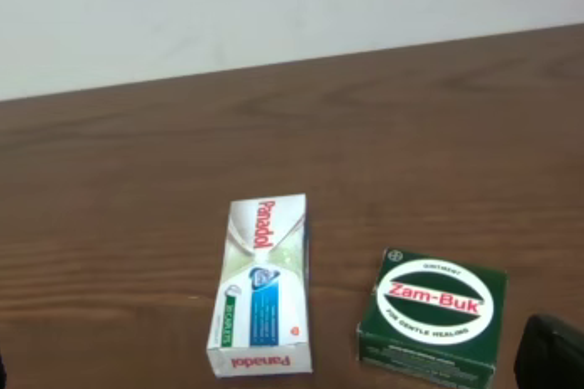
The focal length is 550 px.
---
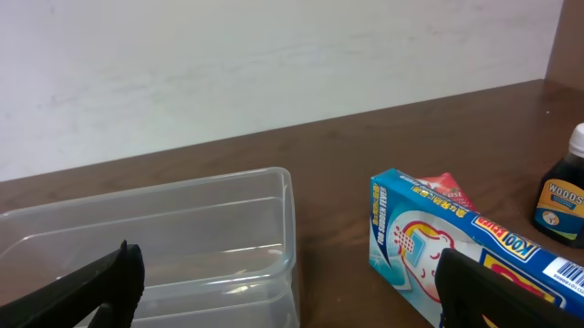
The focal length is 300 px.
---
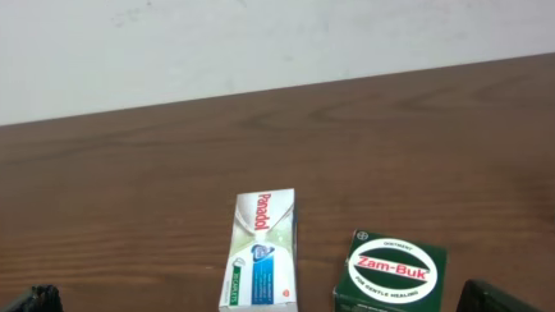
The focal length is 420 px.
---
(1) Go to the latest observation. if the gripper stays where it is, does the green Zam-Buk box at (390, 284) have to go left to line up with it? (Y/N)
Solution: Y.
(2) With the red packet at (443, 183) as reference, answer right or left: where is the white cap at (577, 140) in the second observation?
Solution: Right.
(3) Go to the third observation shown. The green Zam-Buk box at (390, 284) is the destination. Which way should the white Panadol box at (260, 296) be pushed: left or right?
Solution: Right.
